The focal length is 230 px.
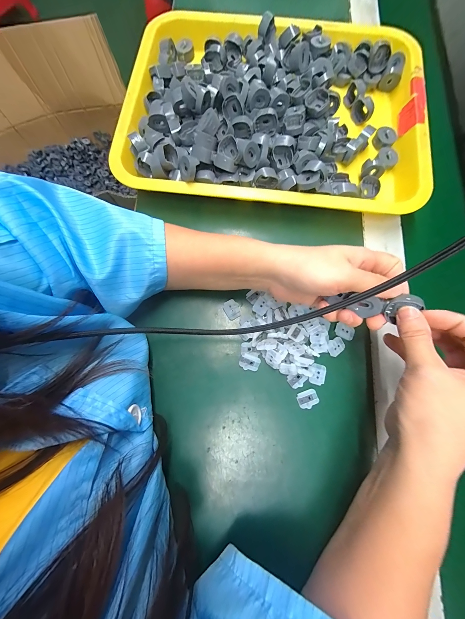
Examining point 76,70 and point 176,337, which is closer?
point 176,337

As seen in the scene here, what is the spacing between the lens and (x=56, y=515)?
5.69 inches

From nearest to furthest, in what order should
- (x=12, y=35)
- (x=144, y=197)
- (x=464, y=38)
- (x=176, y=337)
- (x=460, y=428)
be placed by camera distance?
(x=460, y=428) → (x=176, y=337) → (x=144, y=197) → (x=12, y=35) → (x=464, y=38)

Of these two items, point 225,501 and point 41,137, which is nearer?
point 225,501

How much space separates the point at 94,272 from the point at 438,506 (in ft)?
0.999

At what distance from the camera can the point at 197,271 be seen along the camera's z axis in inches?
8.69

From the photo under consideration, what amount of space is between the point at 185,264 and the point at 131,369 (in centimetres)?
11.0

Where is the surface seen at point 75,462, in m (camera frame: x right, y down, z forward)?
(-0.110, 0.108, 0.161)

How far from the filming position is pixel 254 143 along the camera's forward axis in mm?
270

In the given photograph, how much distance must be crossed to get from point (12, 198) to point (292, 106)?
329mm

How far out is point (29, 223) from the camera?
0.179 metres

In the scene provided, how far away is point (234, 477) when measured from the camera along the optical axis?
228 mm

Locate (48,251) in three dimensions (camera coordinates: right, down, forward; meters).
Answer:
(-0.147, -0.047, 0.183)

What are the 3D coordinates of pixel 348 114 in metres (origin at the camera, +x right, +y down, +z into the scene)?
(0.164, -0.276, 0.323)

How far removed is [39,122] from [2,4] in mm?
1696

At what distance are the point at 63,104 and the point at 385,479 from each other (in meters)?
1.327

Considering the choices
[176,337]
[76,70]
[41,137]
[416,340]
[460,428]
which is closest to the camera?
[460,428]

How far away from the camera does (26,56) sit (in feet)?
2.398

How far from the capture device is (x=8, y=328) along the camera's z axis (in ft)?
0.474

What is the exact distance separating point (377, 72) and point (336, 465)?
512 millimetres

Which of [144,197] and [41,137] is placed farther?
[41,137]

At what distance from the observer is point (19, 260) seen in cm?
17.1

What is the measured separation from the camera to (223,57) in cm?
32.8
